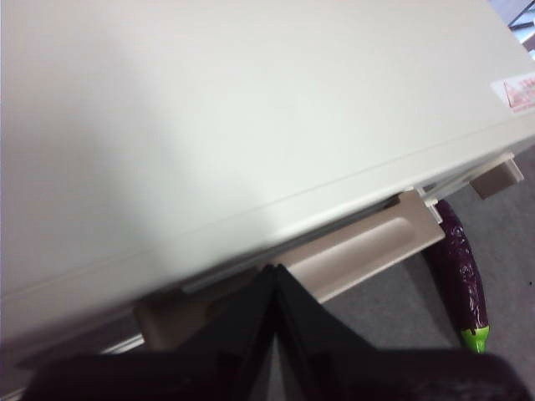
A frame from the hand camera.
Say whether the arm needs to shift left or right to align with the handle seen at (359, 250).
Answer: right
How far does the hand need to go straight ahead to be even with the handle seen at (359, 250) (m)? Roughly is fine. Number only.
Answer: 0.03
